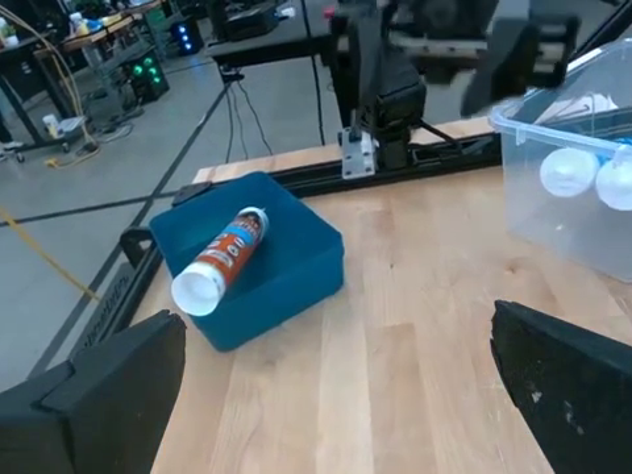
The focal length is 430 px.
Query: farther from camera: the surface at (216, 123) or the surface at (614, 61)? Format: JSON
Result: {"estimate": "surface at (216, 123)"}
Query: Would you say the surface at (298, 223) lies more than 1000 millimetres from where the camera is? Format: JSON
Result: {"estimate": false}
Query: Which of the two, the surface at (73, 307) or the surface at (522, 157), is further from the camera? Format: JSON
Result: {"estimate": "surface at (73, 307)"}
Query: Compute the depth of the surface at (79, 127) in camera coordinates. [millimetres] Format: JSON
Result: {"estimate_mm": 3925}
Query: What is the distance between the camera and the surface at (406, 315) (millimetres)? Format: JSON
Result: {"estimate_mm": 449}
